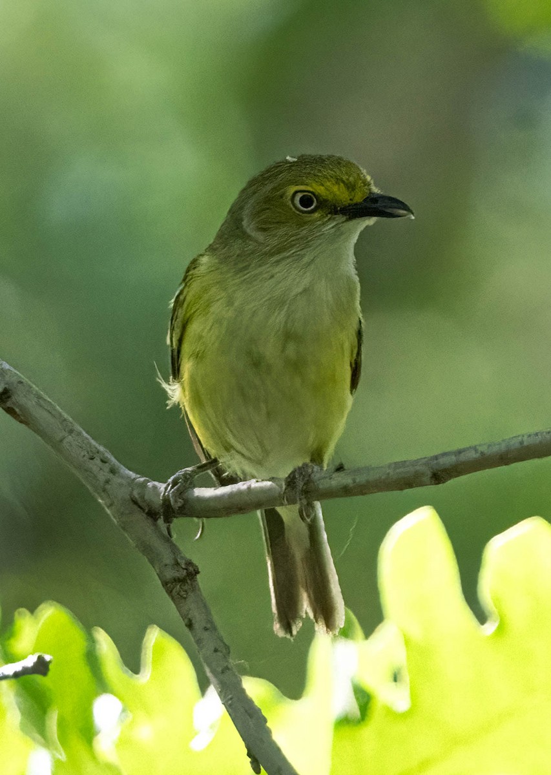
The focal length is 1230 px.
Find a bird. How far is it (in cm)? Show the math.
Location: (279, 356)
Edges: (275, 631), (287, 158)
Span in the image = √((287 - 275)² + (631 - 158)²) = 473 px
Real span ≈ 10.3 cm
Depth = focal length × real span / span in the image = 1230 × 10.3 / 473 = 26.8 cm
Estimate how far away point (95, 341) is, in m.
0.28
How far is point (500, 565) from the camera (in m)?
0.18
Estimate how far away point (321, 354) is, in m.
0.26
